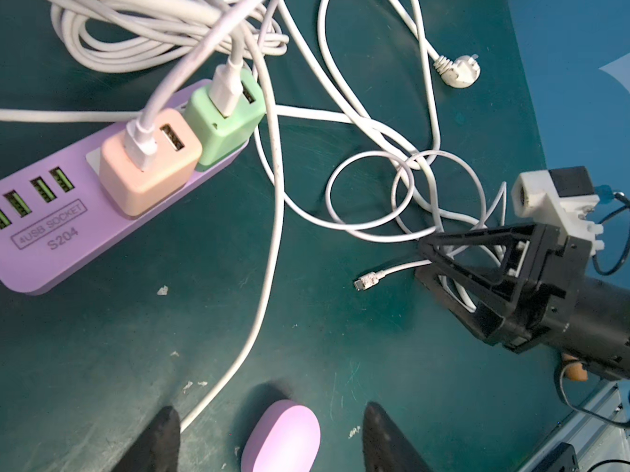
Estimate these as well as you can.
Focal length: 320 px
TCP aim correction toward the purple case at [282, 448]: Right by 0.8 centimeters; down by 12.0 centimeters
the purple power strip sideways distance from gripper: Left by 11.6 centimeters
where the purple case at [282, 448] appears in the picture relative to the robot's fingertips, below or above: Below
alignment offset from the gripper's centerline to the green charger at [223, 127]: Left by 2.3 centimeters; up by 6.1 centimeters
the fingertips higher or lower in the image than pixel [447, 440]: Higher
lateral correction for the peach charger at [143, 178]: Left by 5.3 centimeters
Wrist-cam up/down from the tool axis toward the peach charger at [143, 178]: Up
